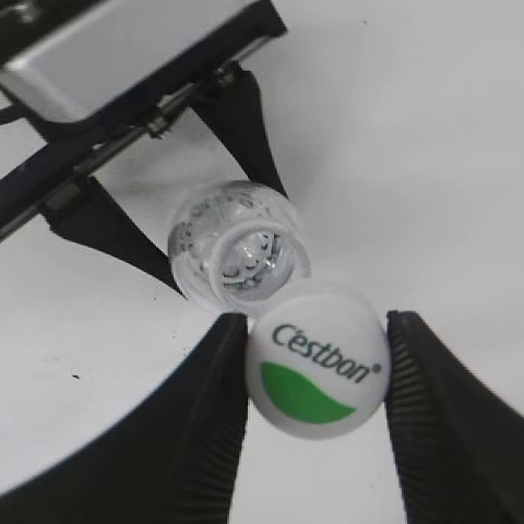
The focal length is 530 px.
(1) I'm about to grab the white cap. How wide is it, in centimetres? A rough figure will do. Tell me briefly.
Solution: Maybe 3 centimeters.
(2) What is the depth value of the white cap, in centimetres? A rough figure will do. Tell me briefly.
Solution: Close to 11 centimeters.
